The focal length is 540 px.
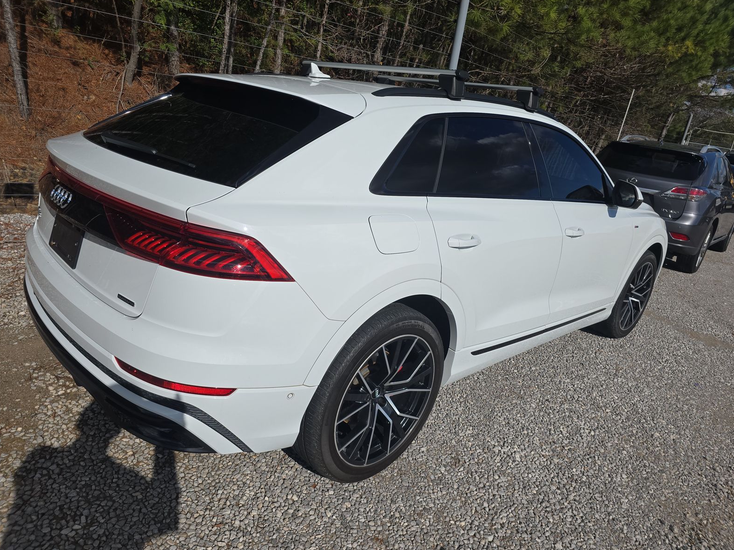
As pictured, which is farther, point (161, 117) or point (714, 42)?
point (714, 42)

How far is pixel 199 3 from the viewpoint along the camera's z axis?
35.8 feet

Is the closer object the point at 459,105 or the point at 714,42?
the point at 459,105

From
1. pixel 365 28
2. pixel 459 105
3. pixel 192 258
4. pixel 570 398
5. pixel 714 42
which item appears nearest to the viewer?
pixel 192 258

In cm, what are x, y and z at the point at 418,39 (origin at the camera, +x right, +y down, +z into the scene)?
(103, -477, 1086)

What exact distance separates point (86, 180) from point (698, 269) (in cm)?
858

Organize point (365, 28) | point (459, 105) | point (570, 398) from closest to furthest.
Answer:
point (459, 105) → point (570, 398) → point (365, 28)

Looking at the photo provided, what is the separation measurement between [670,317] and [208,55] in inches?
389

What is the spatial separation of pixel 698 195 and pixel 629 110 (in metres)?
12.0

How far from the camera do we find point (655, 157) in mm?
7086

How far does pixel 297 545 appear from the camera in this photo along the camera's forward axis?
2.17m

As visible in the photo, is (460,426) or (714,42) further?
(714,42)

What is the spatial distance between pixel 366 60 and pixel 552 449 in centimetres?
868

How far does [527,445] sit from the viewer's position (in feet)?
10.1

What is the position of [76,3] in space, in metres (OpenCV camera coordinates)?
(-6.88, -6.44, 12.71)

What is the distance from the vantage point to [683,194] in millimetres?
6838

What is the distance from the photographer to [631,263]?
4.33 metres

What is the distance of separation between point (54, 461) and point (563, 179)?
3.24 m

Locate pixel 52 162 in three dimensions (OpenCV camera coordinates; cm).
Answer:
(-142, -51, 243)

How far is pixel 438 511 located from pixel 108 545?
1377 millimetres

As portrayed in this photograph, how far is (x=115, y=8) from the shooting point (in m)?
11.5

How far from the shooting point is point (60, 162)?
231 centimetres

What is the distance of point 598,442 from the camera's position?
3.20 metres
